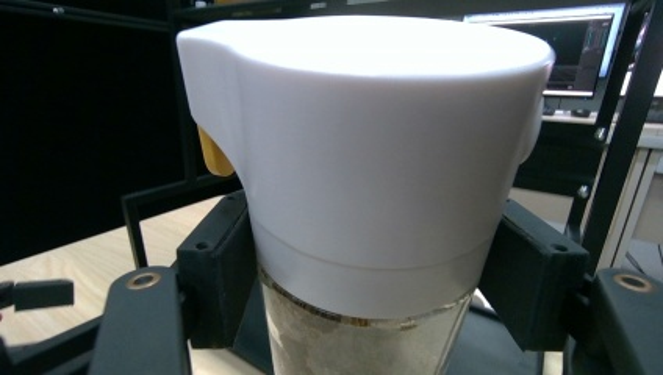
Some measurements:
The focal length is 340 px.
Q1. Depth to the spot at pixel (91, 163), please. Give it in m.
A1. 1.031 meters

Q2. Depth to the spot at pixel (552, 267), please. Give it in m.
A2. 0.069 meters

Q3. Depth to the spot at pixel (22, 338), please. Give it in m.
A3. 0.347 meters

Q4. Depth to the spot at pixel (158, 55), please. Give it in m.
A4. 1.176 meters

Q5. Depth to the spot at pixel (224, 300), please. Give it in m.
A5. 0.072 meters

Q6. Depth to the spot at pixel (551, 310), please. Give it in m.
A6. 0.072 meters

